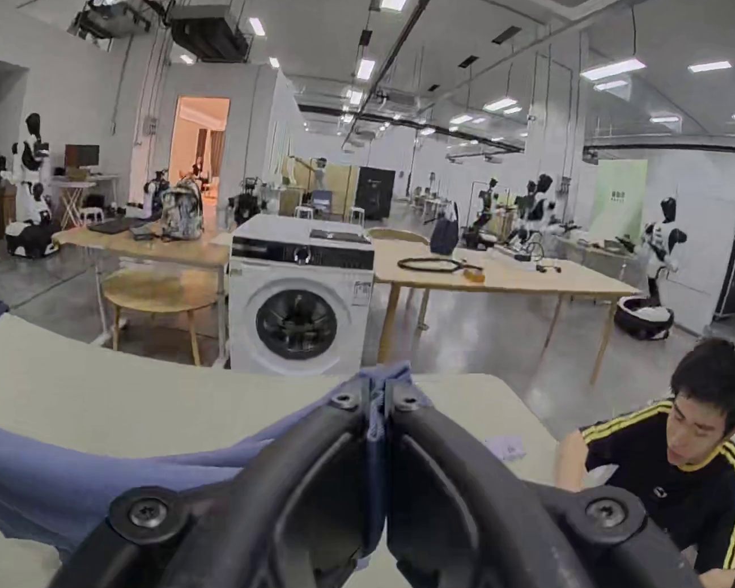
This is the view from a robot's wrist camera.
Q: distance between the spot at pixel (171,105) and the spot at pixel (151,150), in meters? Number only. Answer: 0.97
Give the 3D distance separating the spot at pixel (132,12) and the spot at pixel (536,297). Report lengths in meters. Number only. Answer: 7.64
Determine the additional camera distance of the spot at pixel (200,1) over the spot at pixel (132,12). Report lengths in meters. Number only. Answer: 1.63
Is the spot at pixel (536,297) farther from the camera than the spot at pixel (171,105), or is it the other way around? Answer: spot at pixel (171,105)
Compute the depth of the spot at pixel (151,150) in camera coordinates. Report lengths in meters. Number only. Answer: 4.91
Determine the distance from the spot at pixel (472,416) to the spot at pixel (495,7). Report lengths in meters. Number only. Answer: 7.34
What's the range from the camera to the spot at pixel (472,416), in meters? Number only. Answer: 0.80
Less than 9 m from the camera: is that where the spot at pixel (495,7) is? Answer: Yes
